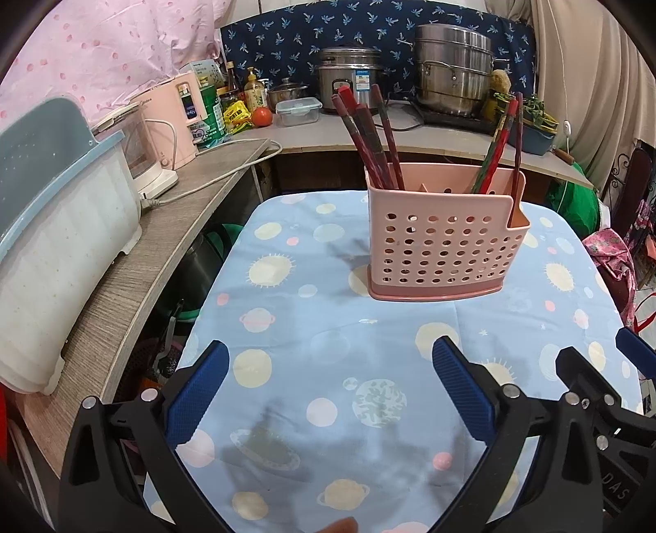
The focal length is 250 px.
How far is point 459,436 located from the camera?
0.576 feet

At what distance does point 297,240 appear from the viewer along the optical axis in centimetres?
39.1

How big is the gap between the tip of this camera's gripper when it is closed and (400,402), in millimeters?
145

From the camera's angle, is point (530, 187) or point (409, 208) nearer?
point (409, 208)

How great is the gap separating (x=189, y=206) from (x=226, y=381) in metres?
0.302

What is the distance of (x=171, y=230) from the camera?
0.340m

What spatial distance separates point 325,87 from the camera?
71.7cm

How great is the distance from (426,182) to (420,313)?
0.485ft

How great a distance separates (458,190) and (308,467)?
1.060 ft

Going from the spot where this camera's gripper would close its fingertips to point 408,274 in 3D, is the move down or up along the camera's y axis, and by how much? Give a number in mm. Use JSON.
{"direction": "up", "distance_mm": 25}

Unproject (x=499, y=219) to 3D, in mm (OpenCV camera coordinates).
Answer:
(164, -44, 199)

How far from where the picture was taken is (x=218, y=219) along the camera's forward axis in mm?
697

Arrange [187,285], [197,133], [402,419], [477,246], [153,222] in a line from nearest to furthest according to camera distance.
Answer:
1. [402,419]
2. [477,246]
3. [153,222]
4. [187,285]
5. [197,133]

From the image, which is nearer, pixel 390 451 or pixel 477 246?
pixel 390 451

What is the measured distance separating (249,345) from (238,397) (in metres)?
0.064

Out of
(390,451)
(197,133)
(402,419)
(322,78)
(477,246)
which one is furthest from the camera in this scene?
(322,78)

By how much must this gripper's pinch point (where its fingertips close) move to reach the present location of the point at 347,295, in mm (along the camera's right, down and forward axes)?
(24, 1, 178)

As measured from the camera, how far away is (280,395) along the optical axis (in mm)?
229

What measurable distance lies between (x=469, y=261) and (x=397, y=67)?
1057 mm

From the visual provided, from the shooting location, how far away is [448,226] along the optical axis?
0.690ft

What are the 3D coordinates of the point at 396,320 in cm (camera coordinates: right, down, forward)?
(7.8, 6.2, 27.6)

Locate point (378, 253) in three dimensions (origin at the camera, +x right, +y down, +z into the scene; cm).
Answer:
(5.1, -1.2, 25.4)

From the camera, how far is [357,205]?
44.3 centimetres

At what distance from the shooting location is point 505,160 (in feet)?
1.682

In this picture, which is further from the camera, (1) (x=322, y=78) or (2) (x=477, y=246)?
(1) (x=322, y=78)

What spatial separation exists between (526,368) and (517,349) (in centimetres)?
2.8

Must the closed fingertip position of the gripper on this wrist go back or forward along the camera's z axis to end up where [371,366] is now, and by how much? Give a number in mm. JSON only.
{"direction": "forward", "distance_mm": 112}
